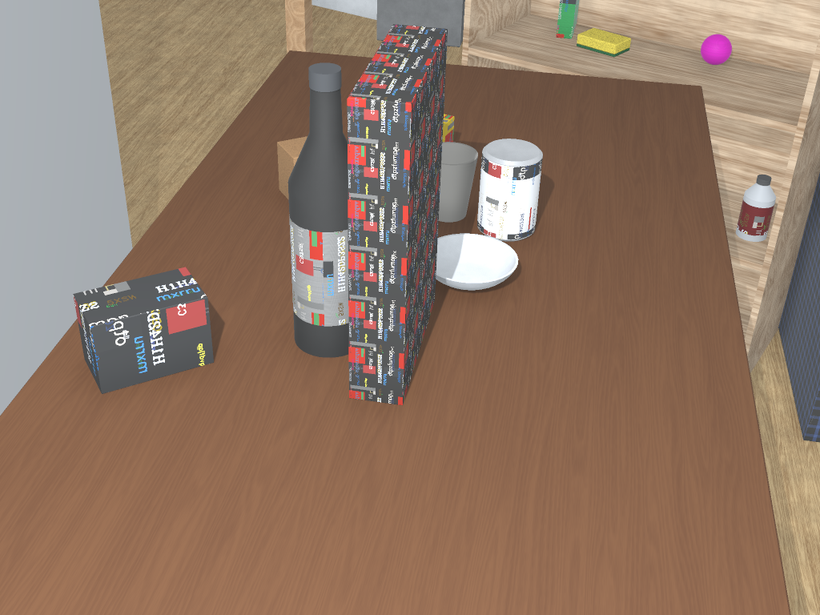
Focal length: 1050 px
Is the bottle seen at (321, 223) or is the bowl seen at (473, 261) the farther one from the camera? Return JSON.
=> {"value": "bowl"}
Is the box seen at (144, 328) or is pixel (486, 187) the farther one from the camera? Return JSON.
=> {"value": "pixel (486, 187)"}
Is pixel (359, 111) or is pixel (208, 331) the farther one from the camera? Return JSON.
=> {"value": "pixel (208, 331)"}
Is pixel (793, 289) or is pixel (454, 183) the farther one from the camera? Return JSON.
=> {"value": "pixel (793, 289)"}
